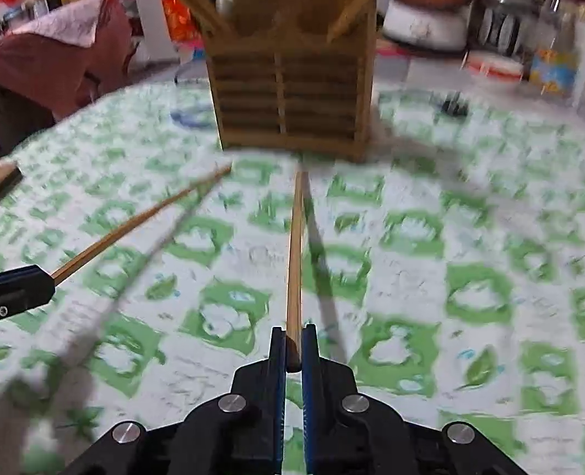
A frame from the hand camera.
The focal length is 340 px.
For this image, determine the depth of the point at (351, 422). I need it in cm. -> It's 6.9 cm away.
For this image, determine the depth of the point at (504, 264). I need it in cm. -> It's 19.2 cm away.
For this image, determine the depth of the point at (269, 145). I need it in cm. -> It's 31.4 cm away.
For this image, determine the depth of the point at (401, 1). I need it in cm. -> It's 65.1 cm away.
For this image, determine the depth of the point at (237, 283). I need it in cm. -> It's 19.7 cm away.
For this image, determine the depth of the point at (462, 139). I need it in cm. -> It's 33.3 cm away.
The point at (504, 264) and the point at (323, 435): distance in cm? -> Estimated: 18.4 cm.
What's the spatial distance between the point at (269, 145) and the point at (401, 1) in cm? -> Straight line: 66.0 cm.
